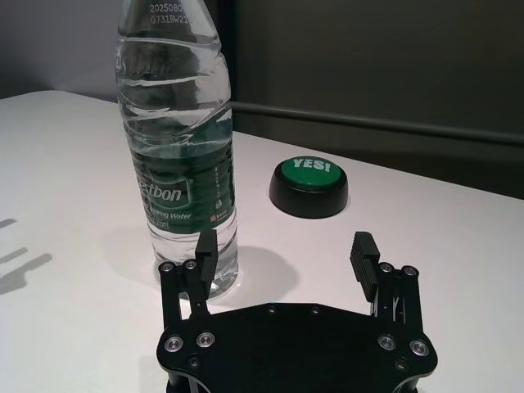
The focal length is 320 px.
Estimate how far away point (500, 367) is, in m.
0.195
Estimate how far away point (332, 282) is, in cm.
25.2
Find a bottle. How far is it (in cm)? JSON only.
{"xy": [173, 90], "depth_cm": 14.7}
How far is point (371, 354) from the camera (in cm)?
9.9
